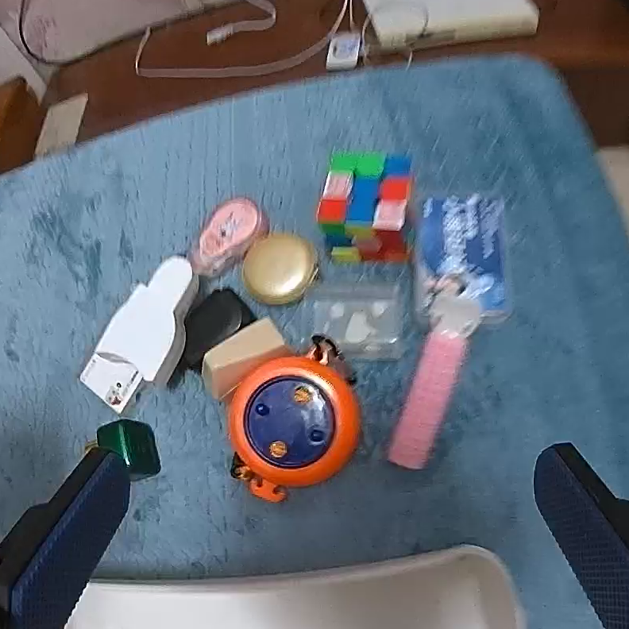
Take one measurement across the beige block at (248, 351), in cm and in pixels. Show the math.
True span ~ 5.5 cm
Endpoints: (204, 383), (277, 331)
Span in the image = sqrt((277 - 204)**2 + (383 - 331)**2) = 90 px
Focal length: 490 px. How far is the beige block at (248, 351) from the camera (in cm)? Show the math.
Depth = focal length * true span / span in the image = 490 * 5.5 / 90 = 29.9 cm
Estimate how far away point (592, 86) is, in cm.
84.4
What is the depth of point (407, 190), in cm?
29.4
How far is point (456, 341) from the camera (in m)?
0.26
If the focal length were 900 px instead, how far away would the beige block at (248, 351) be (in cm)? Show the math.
Depth = focal length * true span / span in the image = 900 * 5.5 / 90 = 55.0 cm
